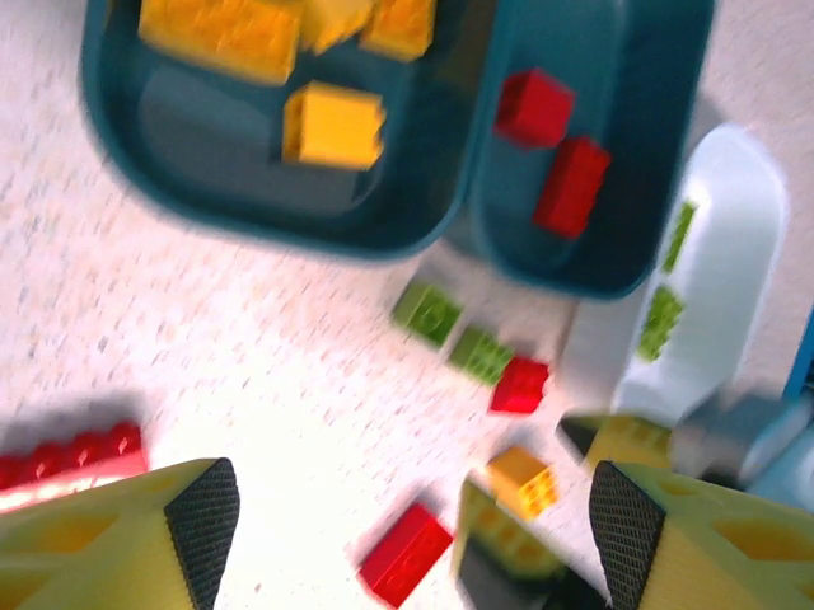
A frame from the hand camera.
> I need to line up with the orange-yellow plastic brick at (x=244, y=38). How far sideways (inches)?
3.1in left
> I need to line up with the orange-yellow lego at (x=332, y=22). How far sideways (inches)?
1.6in left
> I need to line up with the yellow cube at (x=522, y=479). How far sideways (inches)?
3.1in right
> How far forward is the yellow cube at (x=522, y=479), measured from the fingertips along where the gripper points (inches)?
7.6in
> Looking at this photo, what's the depth of the orange-yellow plastic brick at (x=244, y=38) (inches)?
8.8in
> Give the along-axis distance from the fingertip plane to the orange-yellow lego at (x=332, y=22). Measure in inches.
7.8in
